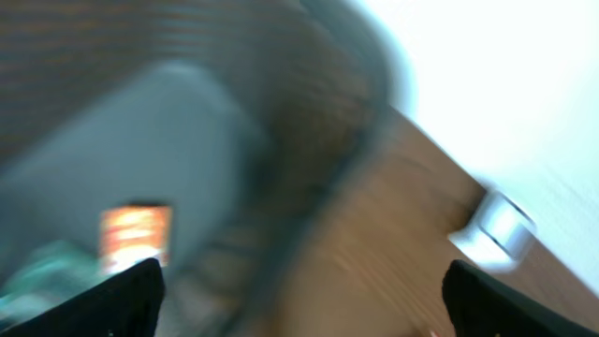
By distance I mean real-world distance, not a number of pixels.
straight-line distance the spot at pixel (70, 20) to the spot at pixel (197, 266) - 31.6 cm
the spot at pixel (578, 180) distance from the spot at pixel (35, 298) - 81.2 cm
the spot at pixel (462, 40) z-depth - 47.3 cm
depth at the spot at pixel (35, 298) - 30.2 cm
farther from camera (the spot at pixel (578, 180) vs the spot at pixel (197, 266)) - The spot at pixel (578, 180)
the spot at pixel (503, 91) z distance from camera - 49.7 cm
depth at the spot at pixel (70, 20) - 28.5 cm
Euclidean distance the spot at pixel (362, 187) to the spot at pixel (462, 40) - 28.8 cm
